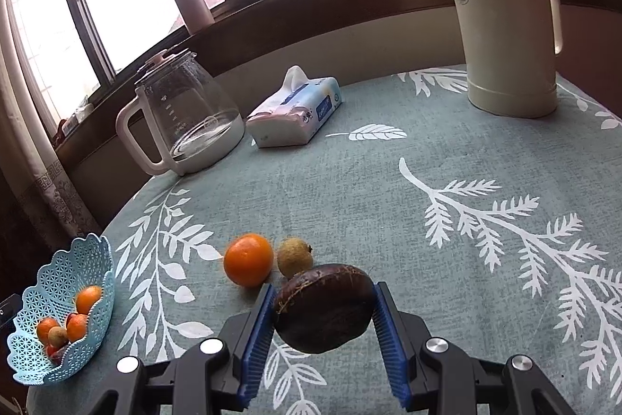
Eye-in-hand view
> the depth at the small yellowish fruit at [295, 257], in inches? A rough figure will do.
8
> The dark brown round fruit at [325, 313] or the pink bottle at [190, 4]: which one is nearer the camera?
dark brown round fruit
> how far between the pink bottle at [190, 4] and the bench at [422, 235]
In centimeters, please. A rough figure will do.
66
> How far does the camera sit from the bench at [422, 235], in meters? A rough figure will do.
0.20
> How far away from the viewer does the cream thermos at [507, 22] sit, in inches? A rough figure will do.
8
